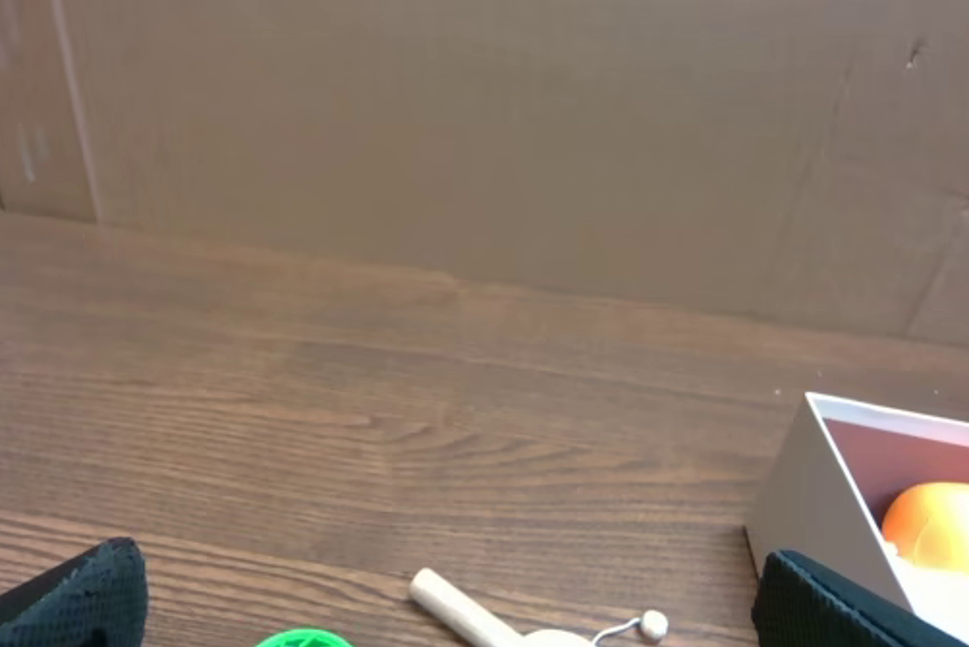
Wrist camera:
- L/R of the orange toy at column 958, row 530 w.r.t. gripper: right
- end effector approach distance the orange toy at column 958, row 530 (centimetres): 14
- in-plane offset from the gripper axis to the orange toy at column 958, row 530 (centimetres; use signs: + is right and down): [22, 12]
